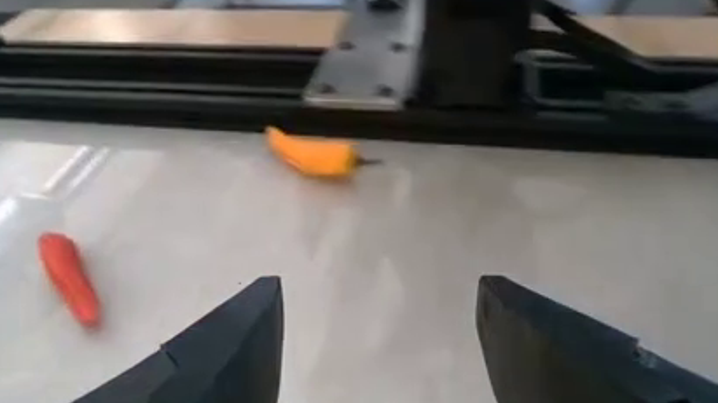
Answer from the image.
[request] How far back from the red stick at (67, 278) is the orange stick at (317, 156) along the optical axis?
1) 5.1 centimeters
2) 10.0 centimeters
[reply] 1) 5.1 centimeters
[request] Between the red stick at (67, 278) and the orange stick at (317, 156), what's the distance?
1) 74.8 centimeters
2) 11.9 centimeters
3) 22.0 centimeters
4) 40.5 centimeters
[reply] 2) 11.9 centimeters
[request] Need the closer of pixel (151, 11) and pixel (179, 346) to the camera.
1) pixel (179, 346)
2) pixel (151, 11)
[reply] 1) pixel (179, 346)
